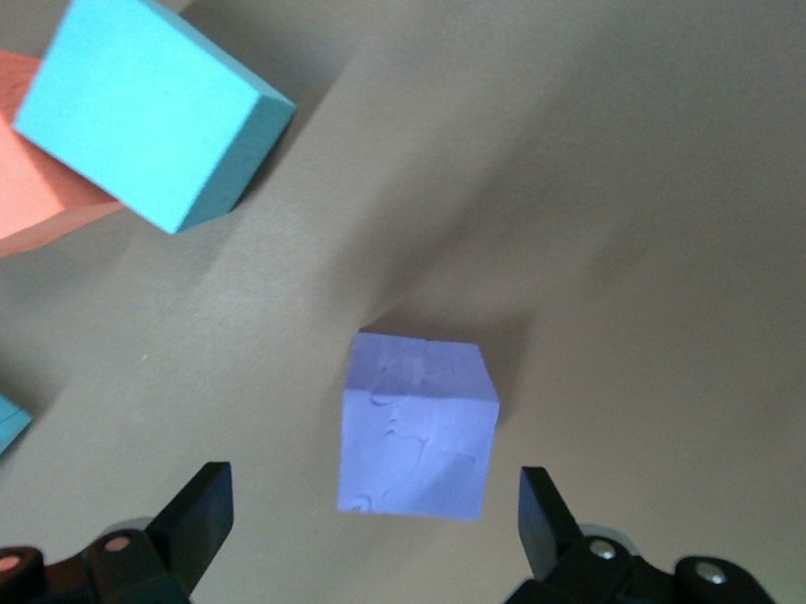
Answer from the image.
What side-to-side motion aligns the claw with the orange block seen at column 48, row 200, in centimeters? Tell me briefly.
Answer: Around 11.6 centimetres to the left.
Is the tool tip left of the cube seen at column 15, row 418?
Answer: no
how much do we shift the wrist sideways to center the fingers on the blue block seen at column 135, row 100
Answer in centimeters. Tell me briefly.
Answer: For the blue block seen at column 135, row 100: 7.9 centimetres to the left.
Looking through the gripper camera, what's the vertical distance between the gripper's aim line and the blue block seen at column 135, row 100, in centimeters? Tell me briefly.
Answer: That's 13.0 centimetres up, gripper frame.
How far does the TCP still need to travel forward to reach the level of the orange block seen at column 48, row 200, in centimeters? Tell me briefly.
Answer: Looks like 1.4 centimetres.
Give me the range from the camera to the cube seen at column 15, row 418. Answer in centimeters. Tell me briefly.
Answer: Depth: 25.4 centimetres.
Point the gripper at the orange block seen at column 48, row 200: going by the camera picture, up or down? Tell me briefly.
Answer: Move up in the image.
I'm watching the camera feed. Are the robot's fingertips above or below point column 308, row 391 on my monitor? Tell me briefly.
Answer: The robot's fingertips appear below point column 308, row 391 in the photo.
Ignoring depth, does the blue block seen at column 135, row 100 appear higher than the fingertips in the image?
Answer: Yes.
